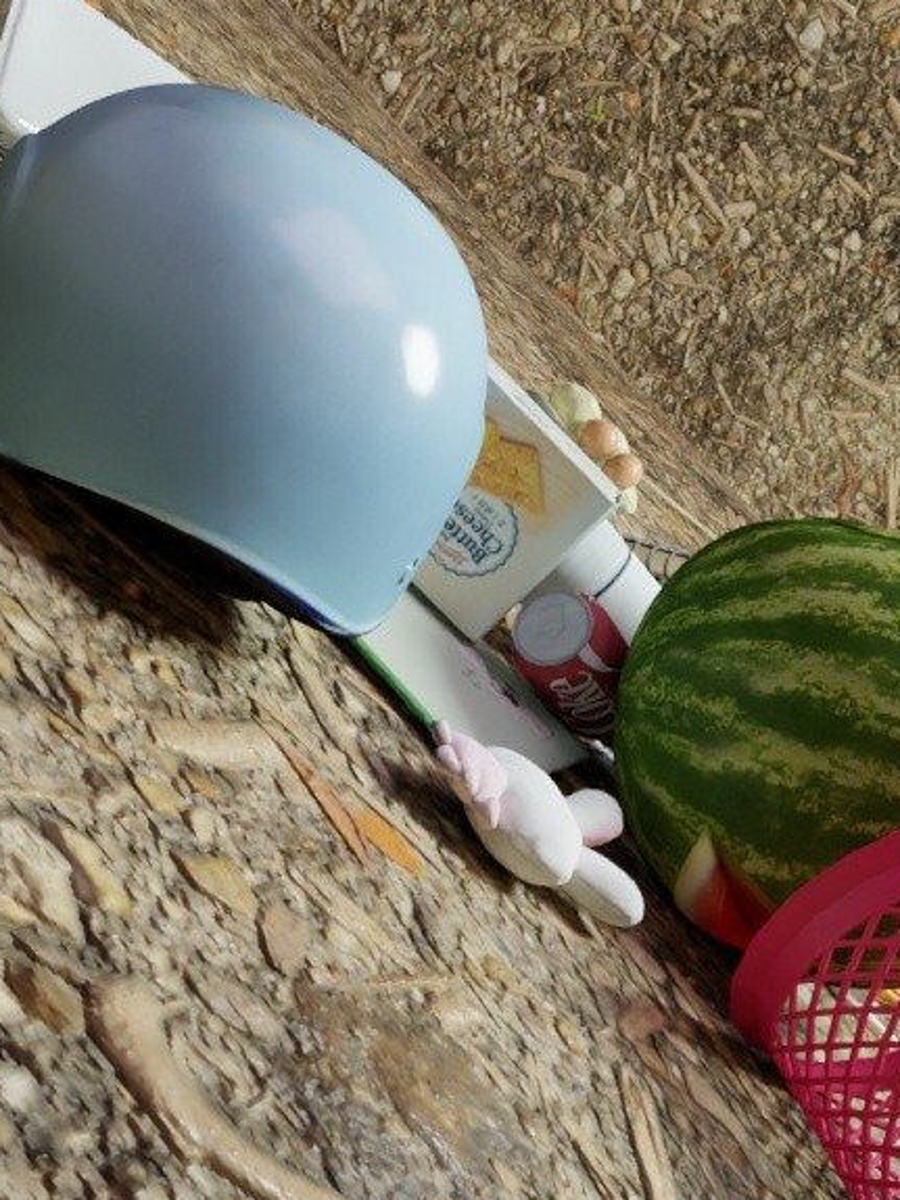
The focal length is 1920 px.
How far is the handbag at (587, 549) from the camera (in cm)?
117.4
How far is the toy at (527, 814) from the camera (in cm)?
79.9
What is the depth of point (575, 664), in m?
0.982
